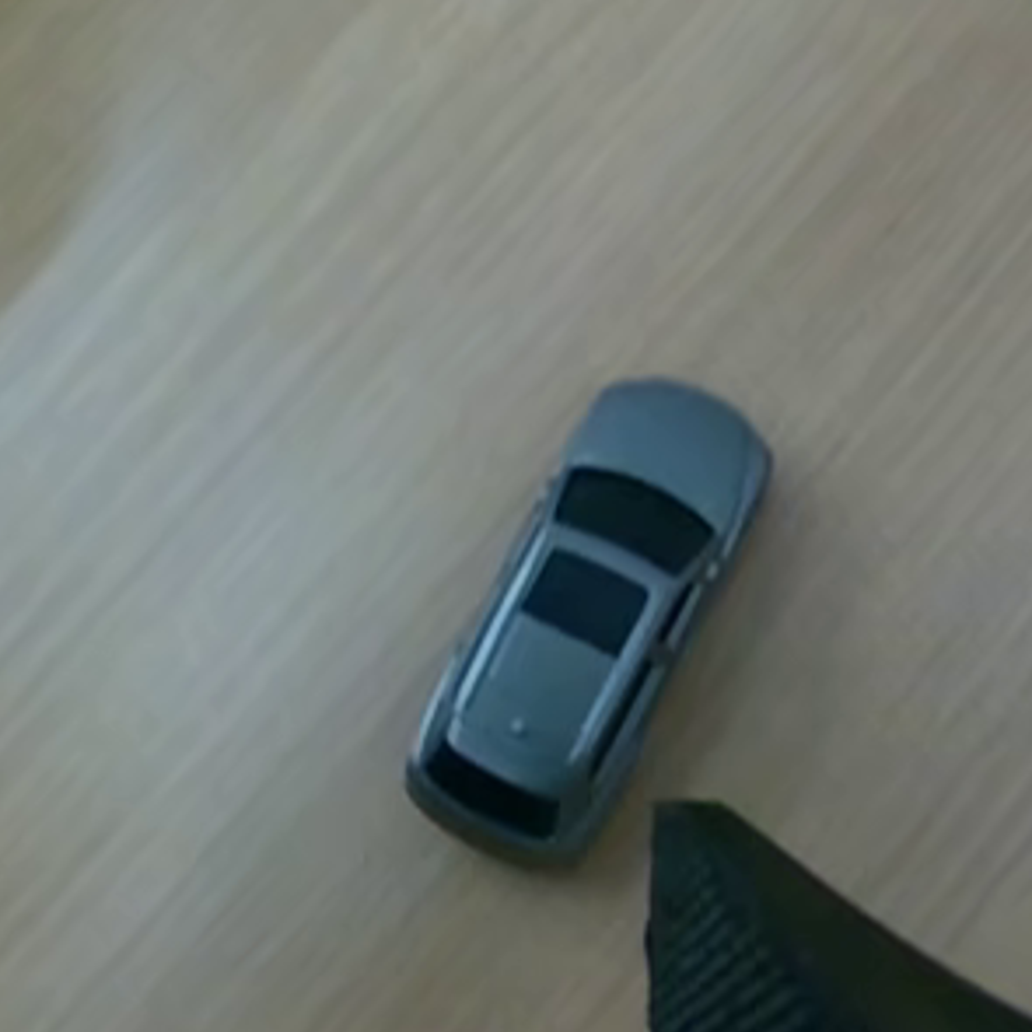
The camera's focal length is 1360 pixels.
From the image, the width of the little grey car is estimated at 2.4 cm.
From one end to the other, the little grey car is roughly 6.7 cm.
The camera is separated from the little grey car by 17.1 cm.
